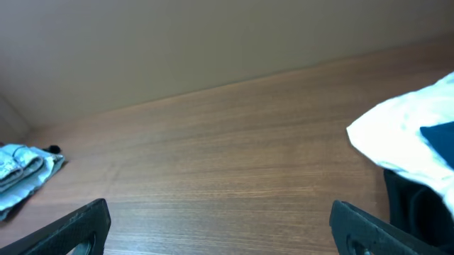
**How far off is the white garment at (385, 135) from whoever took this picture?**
303 mm

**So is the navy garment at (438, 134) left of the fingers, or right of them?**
right

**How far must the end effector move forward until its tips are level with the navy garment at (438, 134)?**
171 mm

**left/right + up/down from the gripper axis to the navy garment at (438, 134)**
right 251 mm; down 48 mm

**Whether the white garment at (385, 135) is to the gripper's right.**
yes

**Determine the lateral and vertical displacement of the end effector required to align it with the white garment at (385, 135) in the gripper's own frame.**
right 212 mm; down 65 mm

